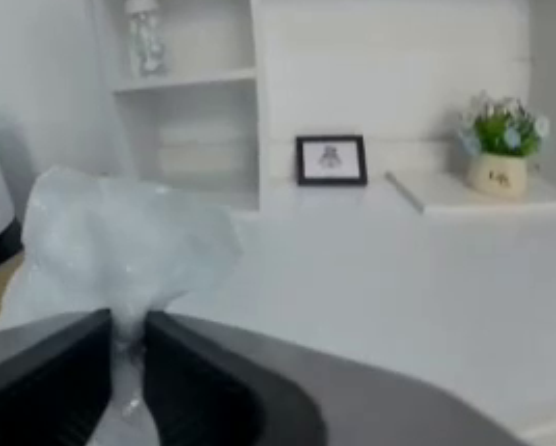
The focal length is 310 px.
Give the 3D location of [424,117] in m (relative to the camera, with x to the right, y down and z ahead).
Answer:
(0.353, -0.226, 0.747)

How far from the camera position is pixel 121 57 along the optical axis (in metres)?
0.455

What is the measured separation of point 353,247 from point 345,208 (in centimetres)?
13.6

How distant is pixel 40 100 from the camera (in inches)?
25.94

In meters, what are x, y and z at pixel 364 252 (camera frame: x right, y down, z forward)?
(0.129, 0.044, 0.509)

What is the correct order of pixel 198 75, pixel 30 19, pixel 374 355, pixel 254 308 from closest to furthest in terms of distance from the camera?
pixel 374 355 → pixel 254 308 → pixel 198 75 → pixel 30 19

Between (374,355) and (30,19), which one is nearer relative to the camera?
(374,355)

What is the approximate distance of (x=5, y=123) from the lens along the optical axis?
2.233 ft

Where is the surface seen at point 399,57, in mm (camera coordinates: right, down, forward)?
(294, -346, 681)

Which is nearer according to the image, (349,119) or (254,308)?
(254,308)

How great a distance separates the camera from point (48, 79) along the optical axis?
2.073ft

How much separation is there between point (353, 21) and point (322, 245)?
48.5 cm

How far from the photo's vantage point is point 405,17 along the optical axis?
643 mm

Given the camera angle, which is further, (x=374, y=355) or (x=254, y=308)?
(x=254, y=308)

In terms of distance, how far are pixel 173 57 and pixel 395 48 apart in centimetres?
51.0

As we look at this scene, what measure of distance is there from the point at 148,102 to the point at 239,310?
19.96 inches

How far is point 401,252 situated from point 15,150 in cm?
105.0

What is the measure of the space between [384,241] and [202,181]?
0.390 metres

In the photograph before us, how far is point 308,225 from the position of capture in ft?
1.873

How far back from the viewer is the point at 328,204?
0.649 meters

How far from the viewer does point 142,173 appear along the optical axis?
2.045 feet

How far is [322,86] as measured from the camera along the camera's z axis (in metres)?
0.697

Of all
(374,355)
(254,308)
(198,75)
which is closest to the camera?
(374,355)
